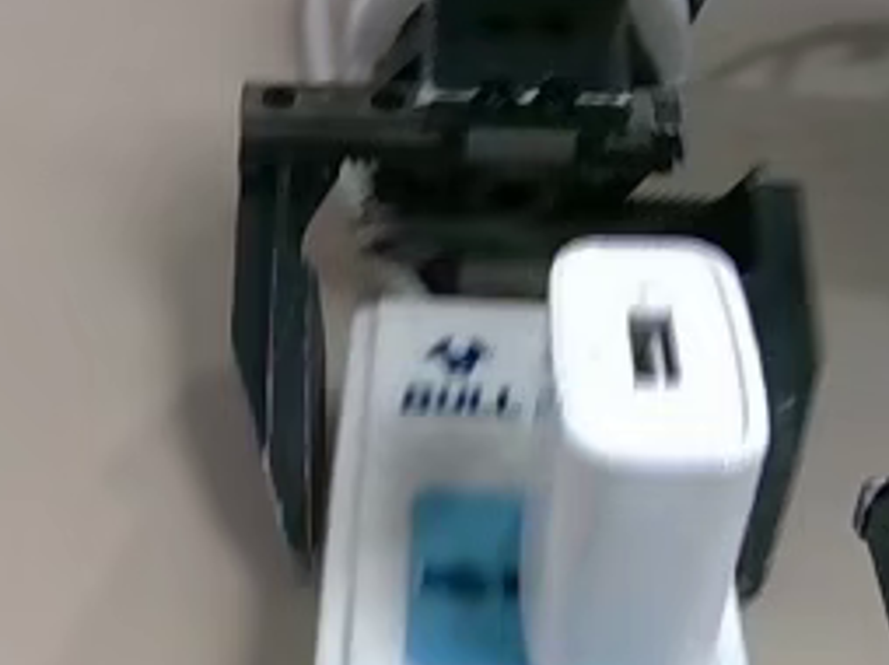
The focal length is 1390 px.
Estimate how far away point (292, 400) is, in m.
0.238
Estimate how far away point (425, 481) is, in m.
0.205
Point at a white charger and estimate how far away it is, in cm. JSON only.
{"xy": [659, 449], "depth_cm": 15.0}
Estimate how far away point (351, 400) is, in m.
0.216
